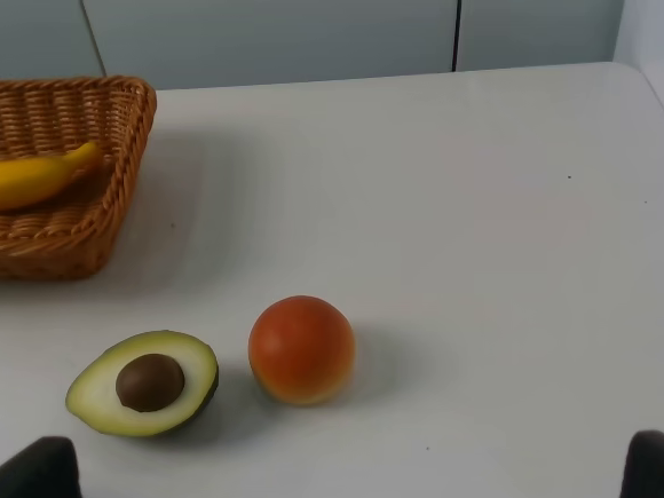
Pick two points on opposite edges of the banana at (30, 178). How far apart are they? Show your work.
True size ≈ 3.3 cm
Endpoints: (28, 158), (34, 203)
Size in pixels = √((34 - 28)² + (203 - 158)²) = 45 px
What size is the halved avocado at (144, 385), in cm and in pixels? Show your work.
True size ≈ 8.4 cm
Endpoints: (80, 418), (212, 352)
Size in pixels = √((212 - 80)² + (418 - 352)²) = 148 px
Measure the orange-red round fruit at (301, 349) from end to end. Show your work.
True size ≈ 6.5 cm
Endpoints: (301, 297), (301, 404)
Size in pixels = 404 - 297 = 107 px
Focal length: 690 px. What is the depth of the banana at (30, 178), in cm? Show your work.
Depth = focal length × true size / size in pixels = 690 × 3.3 / 45 = 50.6 cm
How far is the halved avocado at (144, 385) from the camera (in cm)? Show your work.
Depth = focal length × true size / size in pixels = 690 × 8.4 / 148 = 39.2 cm
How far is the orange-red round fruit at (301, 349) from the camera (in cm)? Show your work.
Depth = focal length × true size / size in pixels = 690 × 6.5 / 107 = 41.9 cm
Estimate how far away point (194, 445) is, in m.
0.414
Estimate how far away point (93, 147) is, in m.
0.549
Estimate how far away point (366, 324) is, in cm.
46.6
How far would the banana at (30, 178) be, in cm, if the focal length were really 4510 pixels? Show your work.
Depth = focal length × true size / size in pixels = 4510 × 3.3 / 45 = 330.7 cm
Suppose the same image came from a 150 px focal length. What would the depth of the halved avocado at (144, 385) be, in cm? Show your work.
Depth = focal length × true size / size in pixels = 150 × 8.4 / 148 = 8.5 cm
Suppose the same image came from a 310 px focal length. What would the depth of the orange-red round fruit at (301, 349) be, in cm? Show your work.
Depth = focal length × true size / size in pixels = 310 × 6.5 / 107 = 18.8 cm
